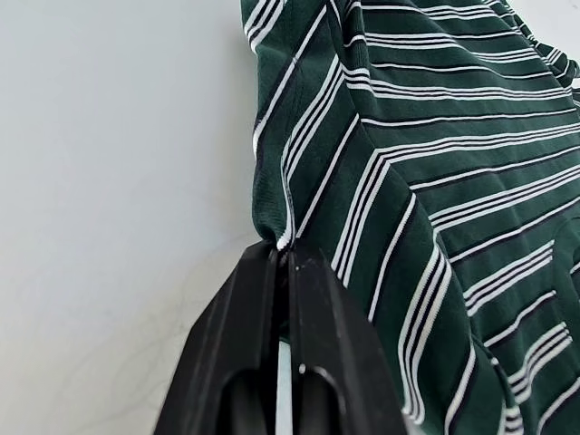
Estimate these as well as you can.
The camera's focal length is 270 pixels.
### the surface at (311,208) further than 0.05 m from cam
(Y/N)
Y.

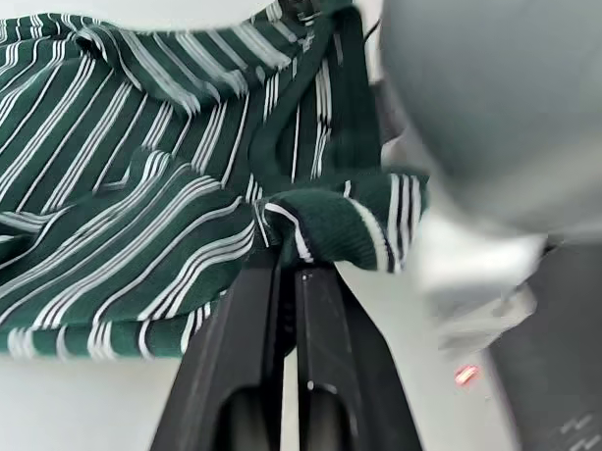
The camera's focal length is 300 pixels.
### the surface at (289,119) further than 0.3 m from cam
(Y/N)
N.

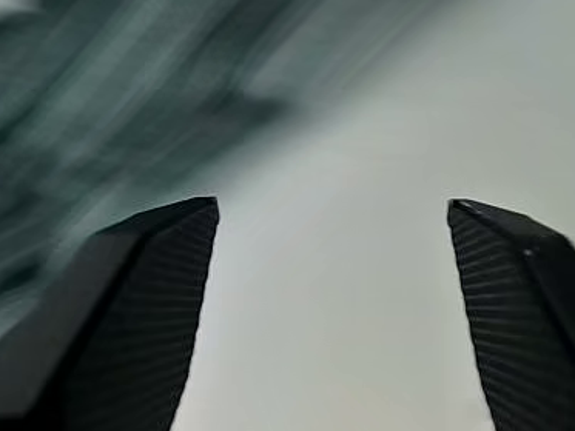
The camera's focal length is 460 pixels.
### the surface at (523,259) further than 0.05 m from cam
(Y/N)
Y.

